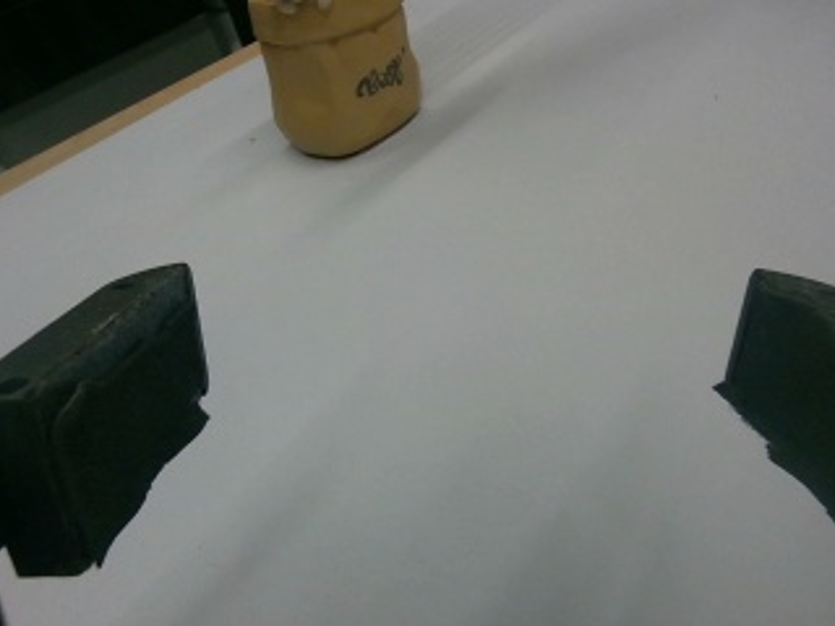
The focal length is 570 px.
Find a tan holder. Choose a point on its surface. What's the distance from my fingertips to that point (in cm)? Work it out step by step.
Where the fingertips would meet: at (476, 323), depth ≈ 11.2 cm
Tan holder: at (337, 58), depth ≈ 27.2 cm
Forward = object depth - fingertip depth = 27.2 - 11.2 = 16.0 cm
Right of the fingertips ≈ -5.2 cm
Down from the fingertips ≈ -12.5 cm
Distance = √(forward² + right² + down²) = √(16.0² + (-5.2)² + (-12.5)²) = 21.0 cm
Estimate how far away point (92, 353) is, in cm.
6.9
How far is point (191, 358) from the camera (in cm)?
8.9
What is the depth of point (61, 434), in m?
0.063
